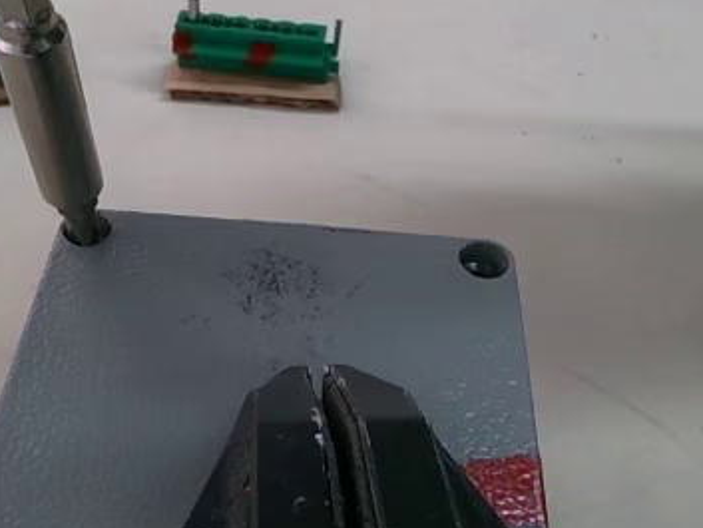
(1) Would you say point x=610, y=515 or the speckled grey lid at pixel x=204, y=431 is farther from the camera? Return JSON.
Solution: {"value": "point x=610, y=515"}
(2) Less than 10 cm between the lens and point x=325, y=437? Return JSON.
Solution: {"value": true}
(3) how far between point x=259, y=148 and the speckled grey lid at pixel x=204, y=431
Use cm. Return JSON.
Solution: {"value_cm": 12.9}
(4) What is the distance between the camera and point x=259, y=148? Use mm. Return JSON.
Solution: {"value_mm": 219}
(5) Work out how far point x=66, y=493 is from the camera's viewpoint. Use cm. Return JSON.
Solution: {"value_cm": 9.3}
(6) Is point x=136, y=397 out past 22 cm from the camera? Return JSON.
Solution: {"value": false}
